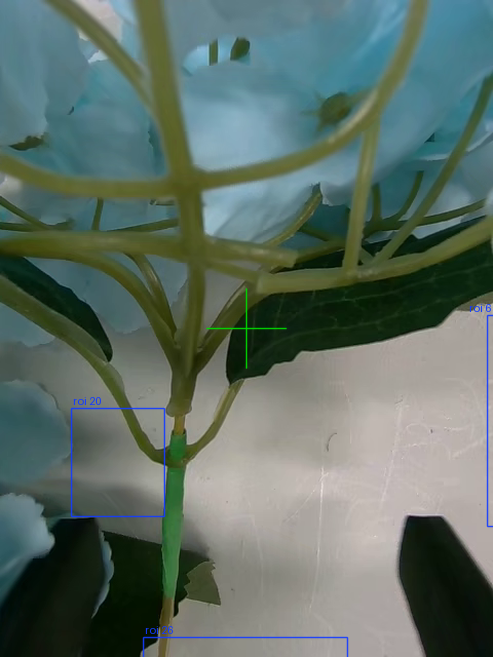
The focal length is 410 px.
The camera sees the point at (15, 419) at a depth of 118 mm.
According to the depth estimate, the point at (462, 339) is 118 mm from the camera.
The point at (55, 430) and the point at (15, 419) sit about 12 mm from each other.
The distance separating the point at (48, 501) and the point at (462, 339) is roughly 139 mm.
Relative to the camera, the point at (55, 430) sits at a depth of 124 mm.
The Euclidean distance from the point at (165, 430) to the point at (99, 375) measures 26 mm.
